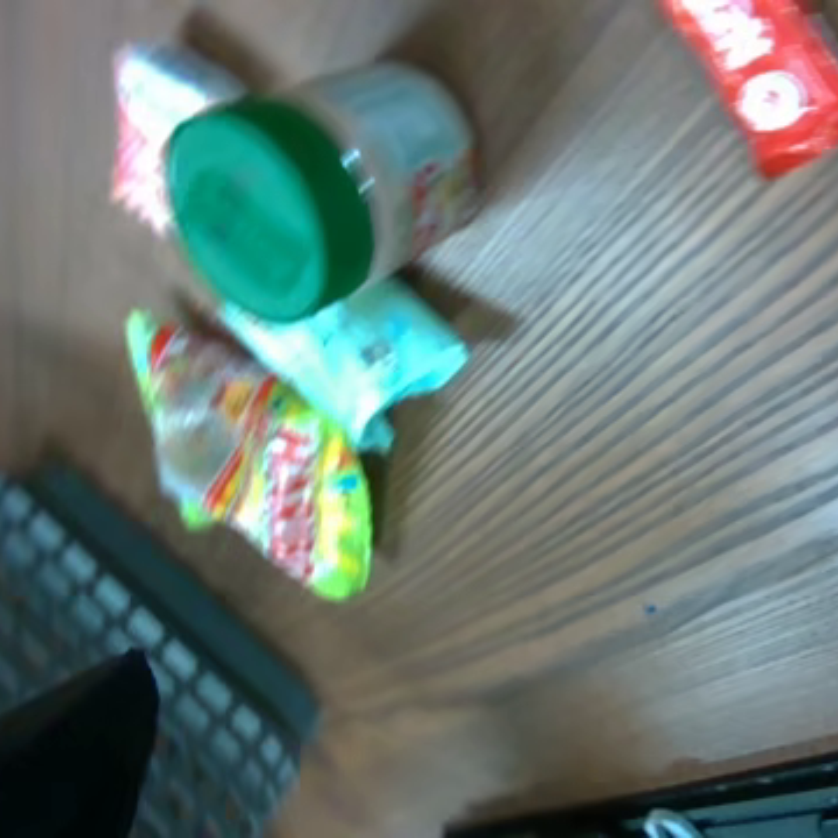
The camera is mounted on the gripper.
In image space, the end effector points at the jar after moving up.
The red stick packet is positioned to the gripper's right.
To line the gripper up with the red stick packet in its own frame, it must move 6.6 centimeters up.
Seen from the wrist camera, the jar is offset from the fingertips by 5.5 centimeters to the left.
